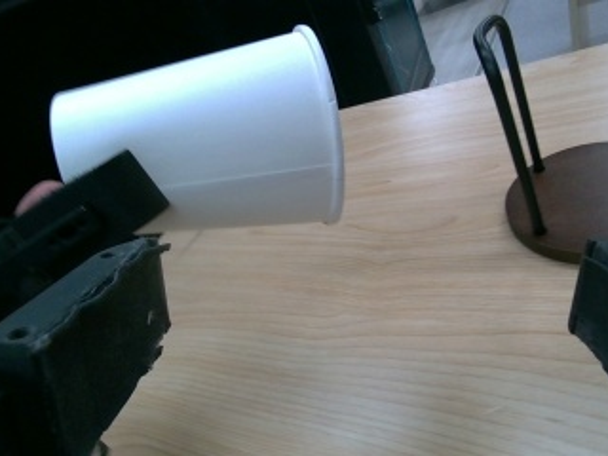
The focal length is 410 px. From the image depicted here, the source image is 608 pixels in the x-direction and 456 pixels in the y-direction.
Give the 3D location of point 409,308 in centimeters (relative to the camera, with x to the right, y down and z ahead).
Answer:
(6.9, 5.2, 26.3)

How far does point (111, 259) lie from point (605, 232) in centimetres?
25.0

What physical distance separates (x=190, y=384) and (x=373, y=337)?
0.469 feet

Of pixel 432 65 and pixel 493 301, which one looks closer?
pixel 493 301

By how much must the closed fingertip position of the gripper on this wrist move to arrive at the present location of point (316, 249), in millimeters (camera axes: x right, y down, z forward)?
(-6, 11, 249)

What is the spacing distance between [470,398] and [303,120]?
0.16 metres

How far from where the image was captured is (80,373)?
65mm

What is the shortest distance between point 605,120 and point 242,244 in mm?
339

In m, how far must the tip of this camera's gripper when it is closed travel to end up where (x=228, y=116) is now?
0.06

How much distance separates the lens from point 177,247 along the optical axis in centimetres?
48.9

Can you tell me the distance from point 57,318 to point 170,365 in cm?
29.8

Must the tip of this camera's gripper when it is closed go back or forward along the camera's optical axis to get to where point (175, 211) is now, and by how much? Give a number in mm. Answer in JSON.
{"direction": "forward", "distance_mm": 33}

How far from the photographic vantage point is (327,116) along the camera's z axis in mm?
135

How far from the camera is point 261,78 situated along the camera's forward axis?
0.14m

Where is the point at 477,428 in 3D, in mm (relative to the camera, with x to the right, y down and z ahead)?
(84, 96, 191)

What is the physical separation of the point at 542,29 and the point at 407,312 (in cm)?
226.3

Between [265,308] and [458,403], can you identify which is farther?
[265,308]

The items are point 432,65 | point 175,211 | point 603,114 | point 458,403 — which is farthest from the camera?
point 432,65

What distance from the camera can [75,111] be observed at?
13.9 cm

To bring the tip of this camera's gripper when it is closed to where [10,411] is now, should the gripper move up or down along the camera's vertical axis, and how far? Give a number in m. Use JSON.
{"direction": "down", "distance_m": 0.017}

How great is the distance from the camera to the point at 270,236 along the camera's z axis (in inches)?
16.20

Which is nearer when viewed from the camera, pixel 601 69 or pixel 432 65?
pixel 601 69

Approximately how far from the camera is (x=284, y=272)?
1.170 feet

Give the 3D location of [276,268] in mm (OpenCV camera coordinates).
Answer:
(-24, 36, 367)

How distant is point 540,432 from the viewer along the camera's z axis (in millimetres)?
177

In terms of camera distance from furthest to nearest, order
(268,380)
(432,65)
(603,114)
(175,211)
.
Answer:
(432,65) → (603,114) → (268,380) → (175,211)

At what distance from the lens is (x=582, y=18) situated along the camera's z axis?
125.3 centimetres
